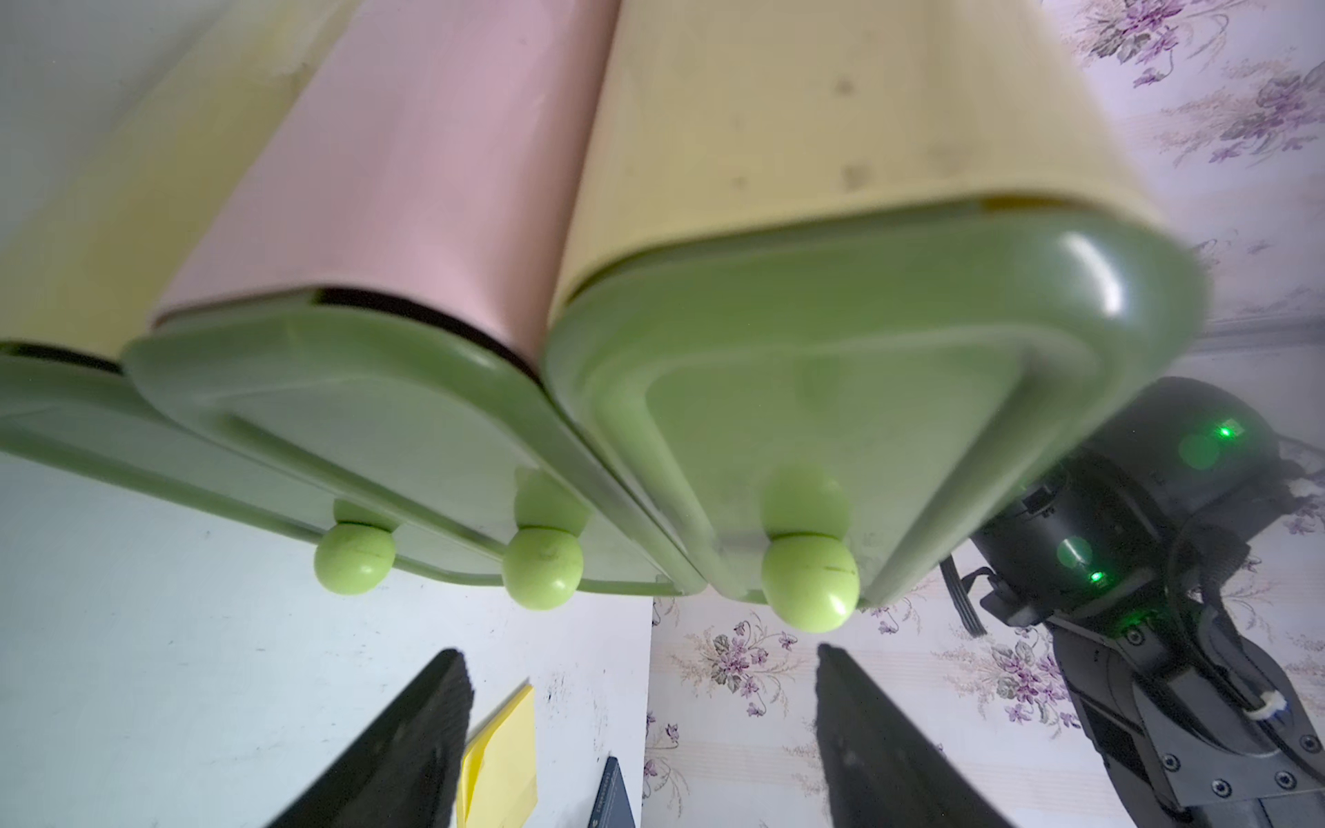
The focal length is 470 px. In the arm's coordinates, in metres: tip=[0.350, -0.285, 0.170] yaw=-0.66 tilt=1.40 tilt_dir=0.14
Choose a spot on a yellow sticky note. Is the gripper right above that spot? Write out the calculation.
Yellow sticky note: pixel (499, 766)
Spot straight below the gripper: (117, 644)
Gap right in the image ~ 0.203 m
Gap up in the image ~ -0.089 m
Image right, in the arm's axes = (cos(yaw), sin(yaw)) = (cos(-0.66), sin(-0.66)) = (0.790, -0.613)
Image up, in the arm's axes = (-sin(yaw), cos(yaw)) = (0.613, 0.790)
Move = gap right * image right + gap up * image up = 0.203 * (0.790, -0.613) + (-0.089) * (0.613, 0.790) = (0.106, -0.195) m
Goal = tip + move = (0.350, -0.285) + (0.106, -0.195) = (0.456, -0.480) m
Distance to move = sqrt(0.106**2 + (-0.195)**2) = 0.222 m
Lined up (within 0.02 m)? 0.222 >= 0.02, so no
